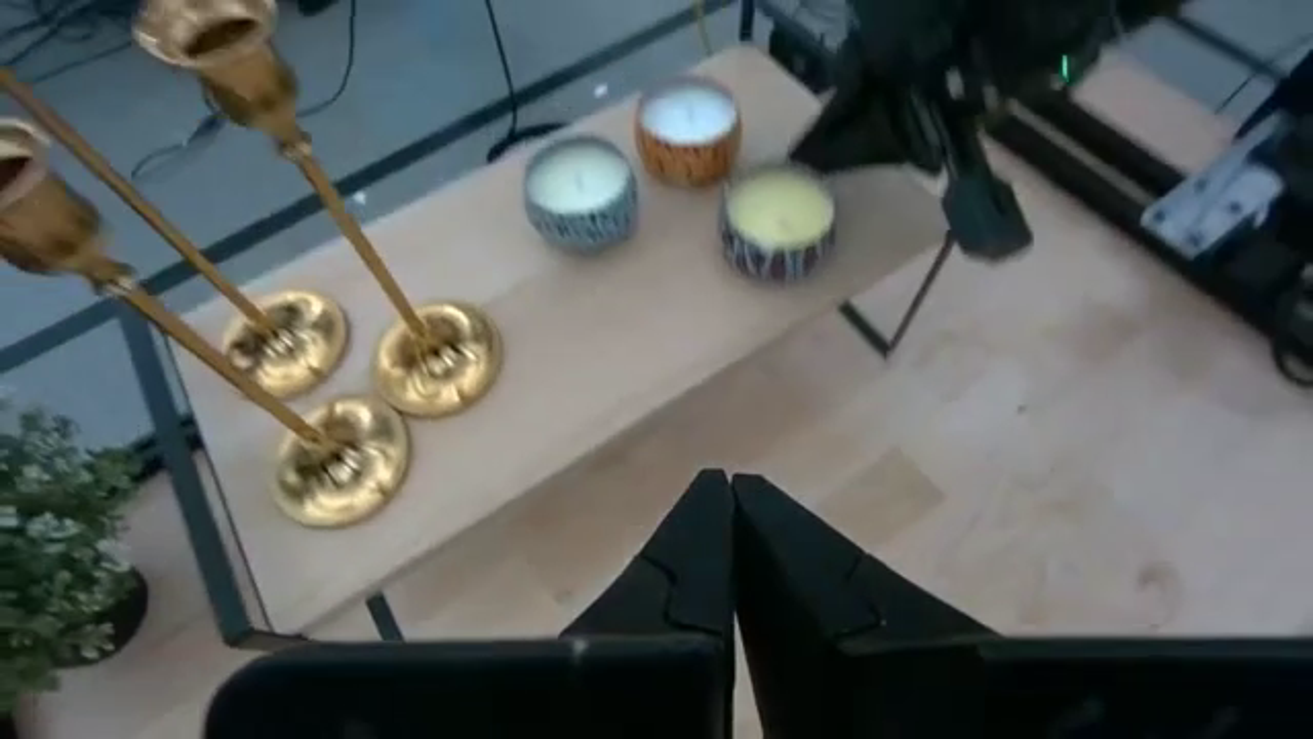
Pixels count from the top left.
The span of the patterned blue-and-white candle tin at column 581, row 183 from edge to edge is 6.0 cm.
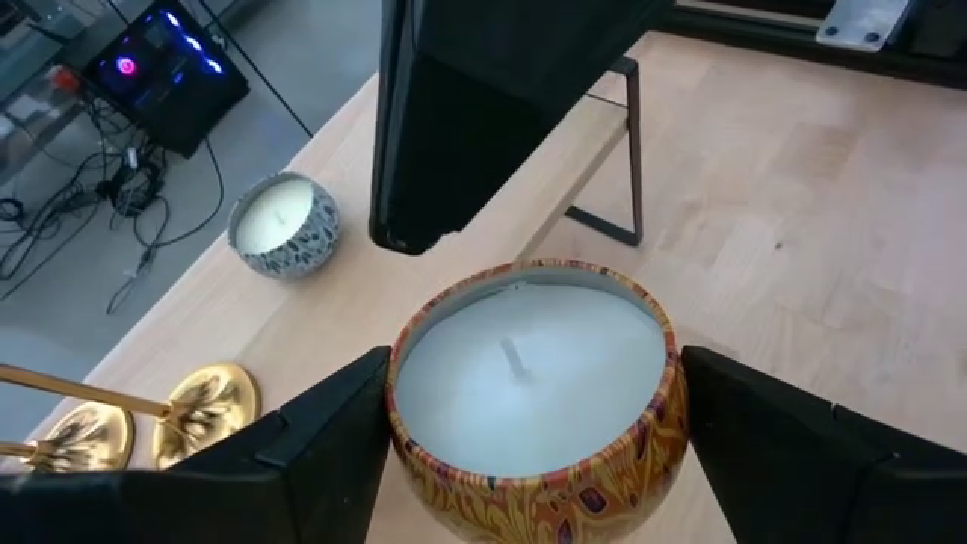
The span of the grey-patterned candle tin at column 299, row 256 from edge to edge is 6.0 cm.
